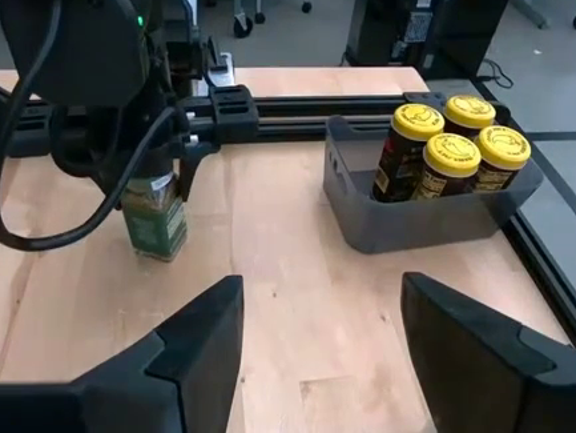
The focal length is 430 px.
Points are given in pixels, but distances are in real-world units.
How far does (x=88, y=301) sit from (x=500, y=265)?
1.331 feet

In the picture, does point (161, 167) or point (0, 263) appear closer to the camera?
point (161, 167)

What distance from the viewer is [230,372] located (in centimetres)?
9.0

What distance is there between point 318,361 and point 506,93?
2521 millimetres

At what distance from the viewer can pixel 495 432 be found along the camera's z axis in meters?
0.066

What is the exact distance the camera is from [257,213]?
0.472 meters

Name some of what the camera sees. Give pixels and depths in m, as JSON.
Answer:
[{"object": "dark grey tray", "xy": [429, 223], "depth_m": 0.418}]

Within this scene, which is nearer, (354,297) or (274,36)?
(354,297)

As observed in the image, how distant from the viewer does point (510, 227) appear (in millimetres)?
474

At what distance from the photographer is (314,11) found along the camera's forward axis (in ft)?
9.462

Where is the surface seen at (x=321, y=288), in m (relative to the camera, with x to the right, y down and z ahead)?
(0.032, 0.068, 0.413)

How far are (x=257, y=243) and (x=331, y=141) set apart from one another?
0.130 meters

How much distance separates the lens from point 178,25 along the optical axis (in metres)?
0.432

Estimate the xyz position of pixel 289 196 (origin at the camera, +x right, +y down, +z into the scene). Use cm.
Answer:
(0.1, -2.3, 49.4)

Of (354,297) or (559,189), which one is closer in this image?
(354,297)

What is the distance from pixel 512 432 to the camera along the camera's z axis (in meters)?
0.062

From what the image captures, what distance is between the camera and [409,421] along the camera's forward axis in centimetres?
33.7

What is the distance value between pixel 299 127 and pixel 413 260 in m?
0.226
